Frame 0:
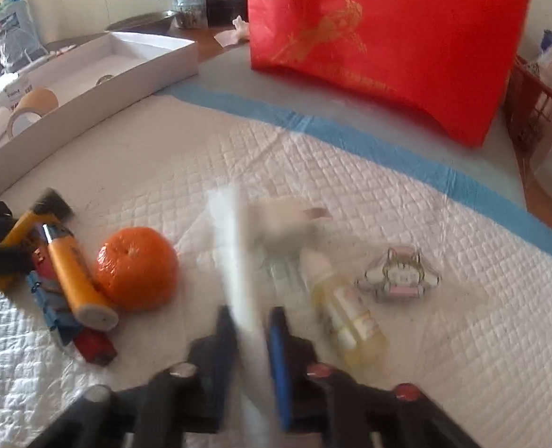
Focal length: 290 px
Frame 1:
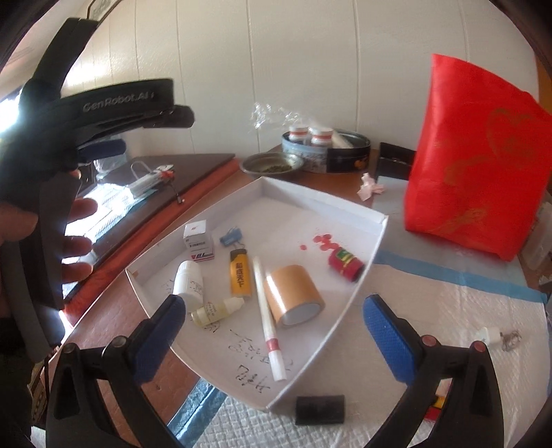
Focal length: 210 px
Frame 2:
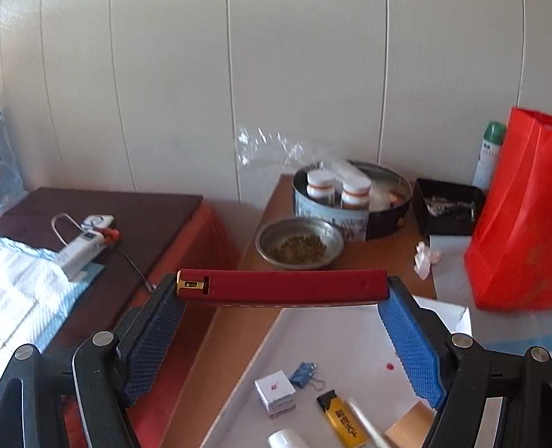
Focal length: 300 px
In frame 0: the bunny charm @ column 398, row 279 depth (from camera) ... 13 cm
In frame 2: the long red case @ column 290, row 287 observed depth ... 11 cm
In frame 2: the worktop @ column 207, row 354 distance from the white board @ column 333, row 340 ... 17 cm
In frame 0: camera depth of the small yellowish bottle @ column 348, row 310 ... 12 cm
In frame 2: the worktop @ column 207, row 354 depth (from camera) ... 36 cm
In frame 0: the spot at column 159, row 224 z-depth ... 16 cm
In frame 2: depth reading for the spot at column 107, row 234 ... 68 cm
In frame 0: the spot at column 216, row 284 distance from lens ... 14 cm
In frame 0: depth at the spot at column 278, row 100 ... 26 cm
